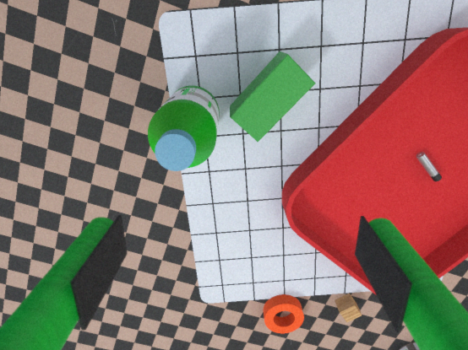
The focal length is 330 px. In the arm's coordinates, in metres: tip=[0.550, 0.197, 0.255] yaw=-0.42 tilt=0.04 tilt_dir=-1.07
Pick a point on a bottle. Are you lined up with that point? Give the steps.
Bottle: pixel (184, 128)
Where the gripper would land: (233, 115)
Error right in the image ~ -0.039 m
Error up in the image ~ 0.004 m
Image right, in the arm's axes = (cos(yaw), sin(yaw)) = (cos(-0.42), sin(-0.42)) = (0.913, -0.408)
Image up, in the arm's axes = (-sin(yaw), cos(yaw)) = (0.408, 0.913)
Move = error right * image right + error up * image up = -0.039 * (0.913, -0.408) + 0.004 * (0.408, 0.913) = (-0.034, 0.020) m
New position = tip + move = (0.550, 0.197) + (-0.034, 0.020) = (0.516, 0.217) m
Distance to move = sqrt((-0.034)**2 + 0.020**2) = 0.039 m
Lined up (within 0.02 m)? 0.039 >= 0.02, so no
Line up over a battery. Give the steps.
Battery: pixel (428, 166)
Where the gripper would land: (233, 115)
Error right in the image ~ 0.238 m
Error up in the image ~ -0.074 m
Image right, in the arm's axes = (cos(yaw), sin(yaw)) = (cos(-0.42), sin(-0.42)) = (0.913, -0.408)
Image up, in the arm's axes = (-sin(yaw), cos(yaw)) = (0.408, 0.913)
Move = error right * image right + error up * image up = 0.238 * (0.913, -0.408) + (-0.074) * (0.408, 0.913) = (0.187, -0.165) m
New position = tip + move = (0.550, 0.197) + (0.187, -0.165) = (0.737, 0.032) m
Distance to move = sqrt(0.187**2 + (-0.165)**2) = 0.249 m
Lined up to begin with (within 0.02 m)? 0.249 >= 0.02, so no
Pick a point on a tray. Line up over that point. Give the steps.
Tray: pixel (389, 167)
Where the gripper would land: (233, 115)
Error right in the image ~ 0.195 m
Error up in the image ~ -0.079 m
Image right, in the arm's axes = (cos(yaw), sin(yaw)) = (cos(-0.42), sin(-0.42)) = (0.913, -0.408)
Image up, in the arm's axes = (-sin(yaw), cos(yaw)) = (0.408, 0.913)
Move = error right * image right + error up * image up = 0.195 * (0.913, -0.408) + (-0.079) * (0.408, 0.913) = (0.146, -0.152) m
New position = tip + move = (0.550, 0.197) + (0.146, -0.152) = (0.696, 0.045) m
Distance to move = sqrt(0.146**2 + (-0.152)**2) = 0.211 m
Lined up to begin with (within 0.02 m)? 0.211 >= 0.02, so no
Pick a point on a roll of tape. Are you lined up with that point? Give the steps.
Roll of tape: pixel (284, 321)
Where the gripper would land: (233, 115)
Error right in the image ~ 0.077 m
Error up in the image ~ -0.330 m
Image right, in the arm's axes = (cos(yaw), sin(yaw)) = (cos(-0.42), sin(-0.42)) = (0.913, -0.408)
Image up, in the arm's axes = (-sin(yaw), cos(yaw)) = (0.408, 0.913)
Move = error right * image right + error up * image up = 0.077 * (0.913, -0.408) + (-0.330) * (0.408, 0.913) = (-0.064, -0.333) m
New position = tip + move = (0.550, 0.197) + (-0.064, -0.333) = (0.486, -0.136) m
Distance to move = sqrt((-0.064)**2 + (-0.333)**2) = 0.339 m
Lined up (within 0.02 m)? 0.339 >= 0.02, so no
